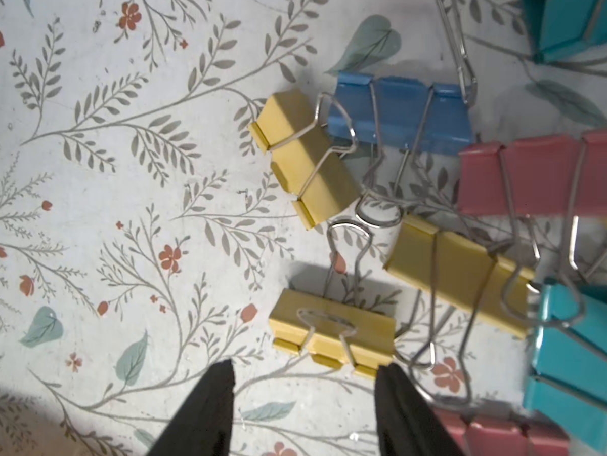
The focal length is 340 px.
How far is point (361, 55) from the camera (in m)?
0.144
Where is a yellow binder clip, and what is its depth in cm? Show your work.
Location: (287, 132)
Edge pixels: (281, 92), (347, 206)
Size in the image = √((347 - 281)² + (206 - 92)²) = 132 px
True size ≈ 4.9 cm
Distance from the camera = focal length × true size / size in the image = 340 × 4.9 / 132 = 12.6 cm
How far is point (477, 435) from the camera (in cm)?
13.7
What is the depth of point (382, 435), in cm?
9.0
